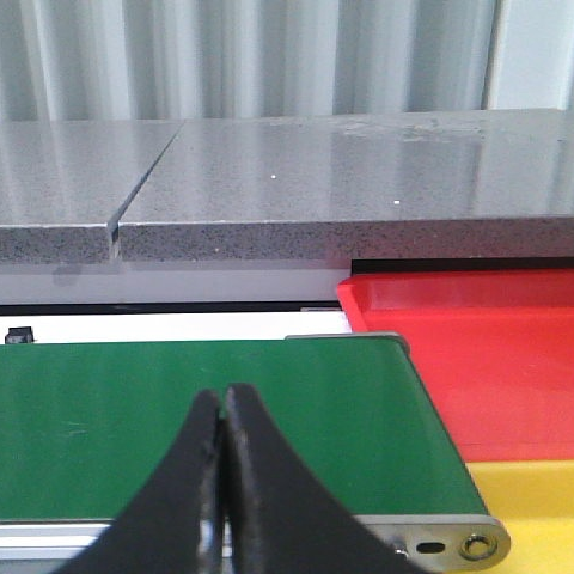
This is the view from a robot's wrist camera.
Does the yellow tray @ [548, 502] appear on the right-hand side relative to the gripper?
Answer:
Yep.
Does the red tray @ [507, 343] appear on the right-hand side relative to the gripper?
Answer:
Yep.
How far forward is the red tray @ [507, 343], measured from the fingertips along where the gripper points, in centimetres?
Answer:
Roughly 32.9 centimetres.
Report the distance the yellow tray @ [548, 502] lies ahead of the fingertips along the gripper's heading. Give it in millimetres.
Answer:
Roughly 151 millimetres.
